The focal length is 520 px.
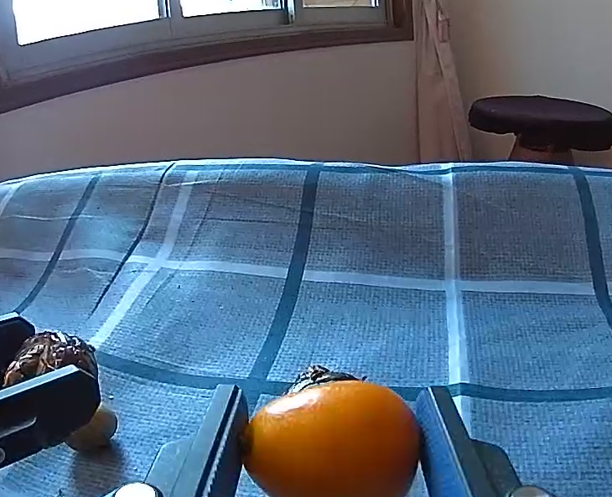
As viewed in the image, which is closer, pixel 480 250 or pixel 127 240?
pixel 480 250

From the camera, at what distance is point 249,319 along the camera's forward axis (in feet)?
1.03

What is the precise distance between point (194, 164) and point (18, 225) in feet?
0.60

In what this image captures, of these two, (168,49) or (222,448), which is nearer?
(222,448)

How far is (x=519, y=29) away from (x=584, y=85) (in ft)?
1.34

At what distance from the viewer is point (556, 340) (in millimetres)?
268

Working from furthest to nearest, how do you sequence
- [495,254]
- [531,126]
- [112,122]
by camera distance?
1. [531,126]
2. [112,122]
3. [495,254]

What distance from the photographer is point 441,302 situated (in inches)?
12.41

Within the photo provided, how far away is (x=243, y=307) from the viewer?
0.33 m

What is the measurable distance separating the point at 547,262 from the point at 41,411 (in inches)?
12.34

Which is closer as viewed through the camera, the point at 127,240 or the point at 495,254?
the point at 495,254

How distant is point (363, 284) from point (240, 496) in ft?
0.58

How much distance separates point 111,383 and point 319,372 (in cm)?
12.0

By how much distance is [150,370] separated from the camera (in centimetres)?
27.5

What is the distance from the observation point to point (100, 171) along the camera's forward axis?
0.46 metres

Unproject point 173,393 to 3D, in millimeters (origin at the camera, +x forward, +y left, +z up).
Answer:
(260, 71, -77)

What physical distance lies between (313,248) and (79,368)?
0.23m

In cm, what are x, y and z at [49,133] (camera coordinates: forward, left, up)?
(117.7, 65.7, 29.6)

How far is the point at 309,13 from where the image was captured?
1.83 metres

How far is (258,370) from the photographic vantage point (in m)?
0.27

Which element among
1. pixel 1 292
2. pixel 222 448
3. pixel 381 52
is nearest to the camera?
pixel 222 448

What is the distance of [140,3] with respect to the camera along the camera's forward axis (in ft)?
4.49

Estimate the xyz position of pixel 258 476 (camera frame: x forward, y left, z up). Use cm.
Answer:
(10.6, 1.1, -5.0)
